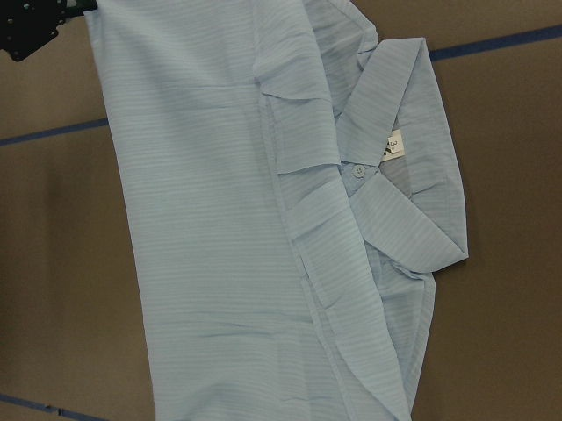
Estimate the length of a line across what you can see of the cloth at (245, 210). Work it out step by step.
Physical size: about 33.9 cm
Opposite edges: (130, 231), (458, 174)
Size in pixels = sqrt((458 - 130)^2 + (231 - 174)^2) = 333 px
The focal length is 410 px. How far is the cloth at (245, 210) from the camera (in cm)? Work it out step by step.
Distance from the camera = focal length * physical size / size in pixels = 410 * 33.9 / 333 = 41.7 cm
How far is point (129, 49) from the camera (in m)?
0.457
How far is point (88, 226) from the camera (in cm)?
54.4
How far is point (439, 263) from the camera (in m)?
0.355
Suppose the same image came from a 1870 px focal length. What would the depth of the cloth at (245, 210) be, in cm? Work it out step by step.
Distance from the camera = focal length * physical size / size in pixels = 1870 * 33.9 / 333 = 190.4 cm
